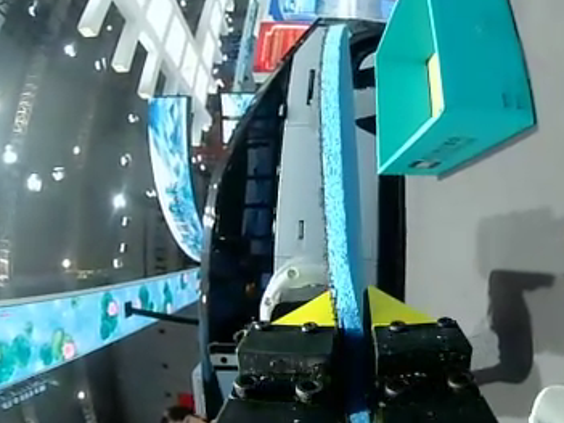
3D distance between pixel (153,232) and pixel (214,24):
4.82 m
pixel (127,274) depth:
6.48 m
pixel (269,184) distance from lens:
2.81 m
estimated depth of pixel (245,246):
2.82 m
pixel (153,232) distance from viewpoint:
7.11 m
